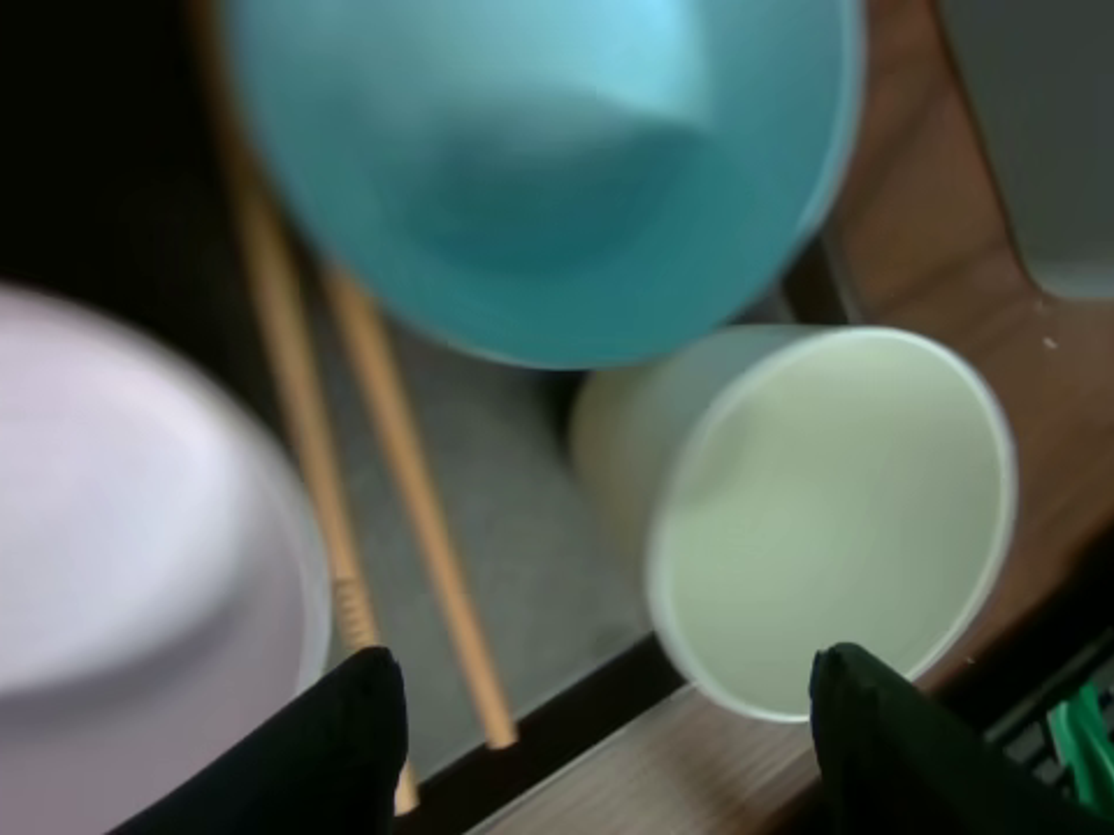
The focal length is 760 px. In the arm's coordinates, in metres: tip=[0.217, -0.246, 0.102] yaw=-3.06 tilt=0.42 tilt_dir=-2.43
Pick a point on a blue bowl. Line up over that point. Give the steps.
Blue bowl: at (558, 161)
Where the gripper would land: (453, 463)
Gap right in the image ~ 0.027 m
Gap up in the image ~ 0.076 m
Image right, in the arm's axes = (cos(yaw), sin(yaw)) = (cos(-3.06), sin(-3.06)) = (-0.997, -0.082)
Image up, in the arm's axes = (-sin(yaw), cos(yaw)) = (0.082, -0.997)
Move = gap right * image right + gap up * image up = 0.027 * (-0.997, -0.082) + 0.076 * (0.082, -0.997) = (-0.021, -0.078) m
Goal = tip + move = (0.217, -0.246) + (-0.021, -0.078) = (0.196, -0.324) m
Distance to move = sqrt((-0.021)**2 + (-0.078)**2) = 0.081 m
Lined up to begin with (within 0.02 m)? 0.081 >= 0.02, so no
